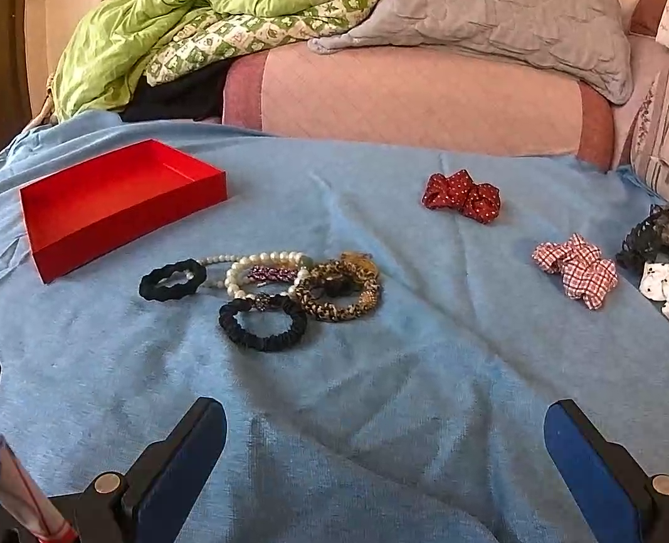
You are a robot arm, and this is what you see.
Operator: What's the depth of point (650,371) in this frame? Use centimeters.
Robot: around 21.6 cm
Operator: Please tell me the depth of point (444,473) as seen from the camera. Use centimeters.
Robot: around 17.1 cm
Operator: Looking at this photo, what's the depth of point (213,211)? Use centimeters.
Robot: around 41.4 cm
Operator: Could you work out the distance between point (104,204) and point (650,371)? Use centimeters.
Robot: around 60.2 cm
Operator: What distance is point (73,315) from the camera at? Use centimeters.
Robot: around 26.7 cm
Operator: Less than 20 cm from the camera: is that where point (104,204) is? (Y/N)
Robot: N
